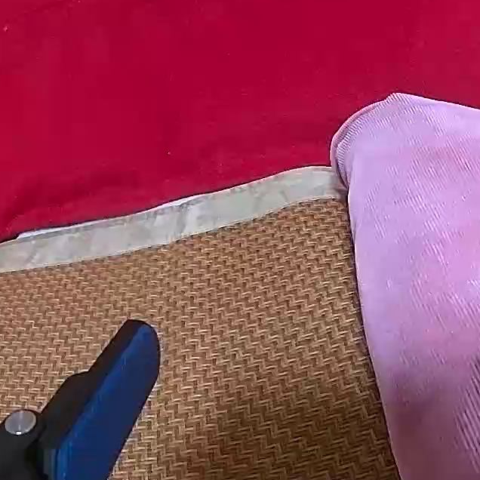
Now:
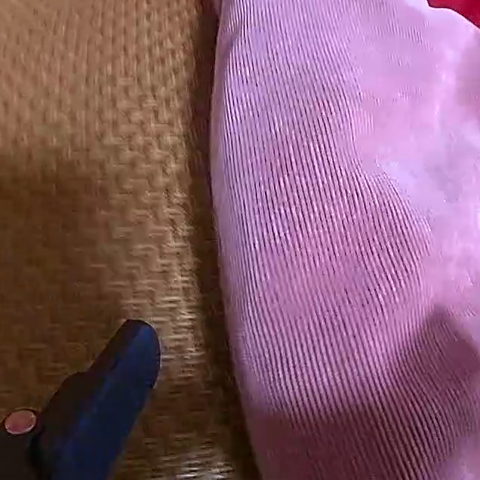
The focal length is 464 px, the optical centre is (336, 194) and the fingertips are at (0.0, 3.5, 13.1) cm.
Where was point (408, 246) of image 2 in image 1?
out of view
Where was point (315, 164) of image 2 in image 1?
[417, 304]
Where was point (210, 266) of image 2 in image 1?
[383, 423]
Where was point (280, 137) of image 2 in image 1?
[392, 294]
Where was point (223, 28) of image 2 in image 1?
[351, 226]
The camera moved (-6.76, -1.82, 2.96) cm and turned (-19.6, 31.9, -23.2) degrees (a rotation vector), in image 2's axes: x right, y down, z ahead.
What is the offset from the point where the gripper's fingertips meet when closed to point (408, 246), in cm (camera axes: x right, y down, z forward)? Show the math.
In image 1: out of view, so can't triangulate
Depth by eye ≈ 13.8 cm
Right of the camera = (x - centre x) × depth / focal length = (408 - 336) × 13.8 / 464 = 2.1 cm
Down from the camera = (y - centre y) × depth / focal length = (246 - 194) × 13.8 / 464 = 1.5 cm
From the fingertips = (right, down, depth) - fingertips = (2.1, 1.5, 13.8) - (0.0, 3.5, 13.1) = (2.1, -2.0, 0.7) cm
Between the fingers? maybe
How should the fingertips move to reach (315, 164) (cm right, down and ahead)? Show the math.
In image 1: (417, 304)
Lens distortion: small
Without the rotation = (417, 304) rotated by (19.6, -31.9, 23.2) degrees = (134, 114)
Parallax in x = 134 - 315 = -181 px
Pixels from centre = 134 - 336 = -202 px
Depth = (focal length × move right - pixels from centre × move ahead) / parallax = (464 × (-6.76) - (-202) × 2.96) / (-181) = (-3136.64 - (-597.92)) / (-181) = -2538.72 / (-181) = 14.0 cm
Right of the camera = (x - centre x) × depth / focal length = (315 - 336) × 14.0 / 464 = -0.6 cm
Down from the camera = (y - centre y) × depth / focal length = (164 - 194) × 14.0 / 464 = -0.9 cm
From the fingertips = (right, down, depth) - fingertips = (-0.6, -0.9, 14.0) - (0.0, 3.5, 13.1) = (-0.6, -4.4, 0.9) cm
Between the fingers? no
